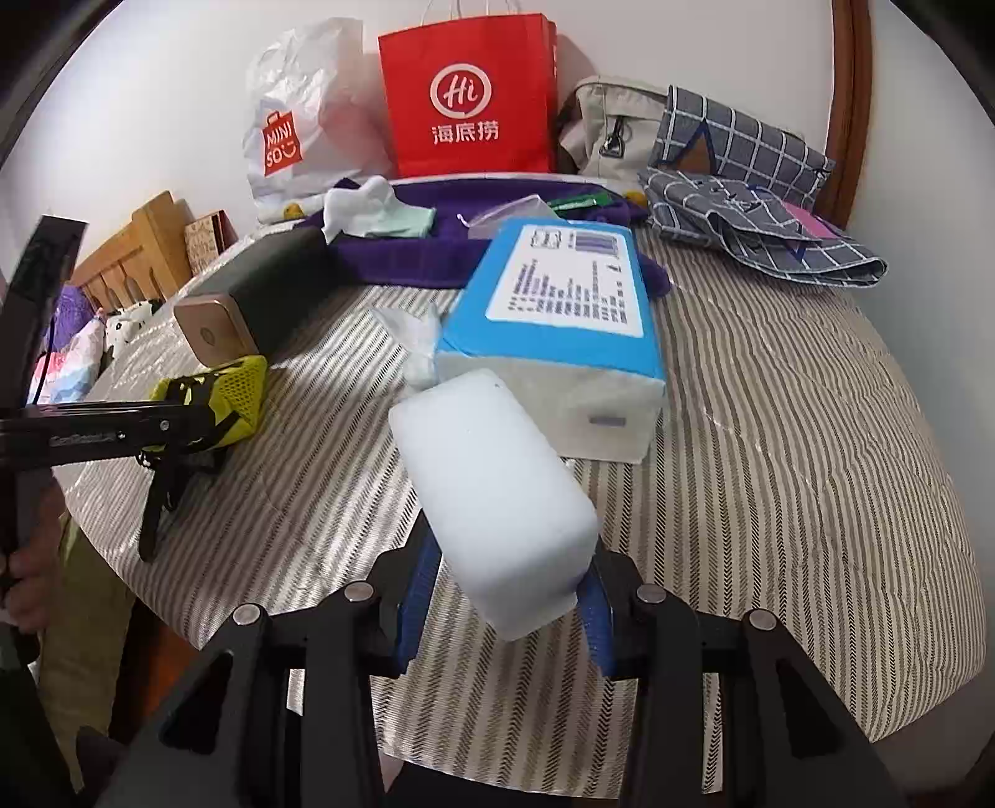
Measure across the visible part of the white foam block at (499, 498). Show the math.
Actual span ≈ 3.4 cm
Endpoints: (433, 532), (565, 465)
Apparent span = sqrt((565 - 433)^2 + (532 - 465)^2) = 148 px
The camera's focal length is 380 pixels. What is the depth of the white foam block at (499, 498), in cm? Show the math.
Distance from the camera = focal length * actual span / apparent span = 380 * 3.4 / 148 = 8.7 cm
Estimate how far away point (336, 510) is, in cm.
16.4
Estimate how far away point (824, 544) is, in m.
0.136
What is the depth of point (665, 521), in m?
0.155
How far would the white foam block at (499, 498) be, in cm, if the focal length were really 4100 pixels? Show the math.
Distance from the camera = focal length * actual span / apparent span = 4100 * 3.4 / 148 = 94.2 cm
